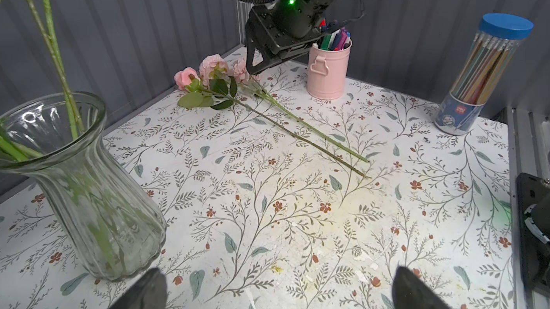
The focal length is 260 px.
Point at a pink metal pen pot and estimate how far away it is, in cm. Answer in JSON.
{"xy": [327, 66], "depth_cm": 56.4}
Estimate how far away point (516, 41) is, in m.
0.400
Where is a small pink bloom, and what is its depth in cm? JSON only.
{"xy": [186, 75], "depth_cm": 59.4}
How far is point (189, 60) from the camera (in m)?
0.707
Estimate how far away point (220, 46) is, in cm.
79.7
